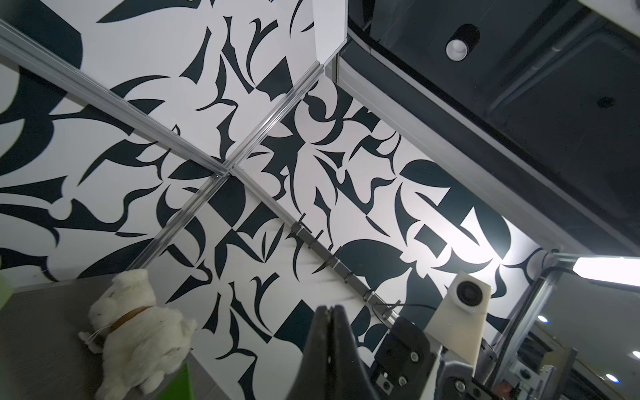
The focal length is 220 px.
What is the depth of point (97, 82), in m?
0.376
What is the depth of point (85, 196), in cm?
48.8
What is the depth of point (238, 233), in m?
0.784
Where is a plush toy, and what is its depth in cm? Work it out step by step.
Location: (147, 332)
Endpoints: (92, 305), (163, 377)
Apparent span = sqrt((163 - 92)^2 + (377 - 305)^2) = 101 px
Actual span ≈ 21.4 cm
Distance = focal length * actual span / apparent span = 220 * 21.4 / 101 = 46.6 cm
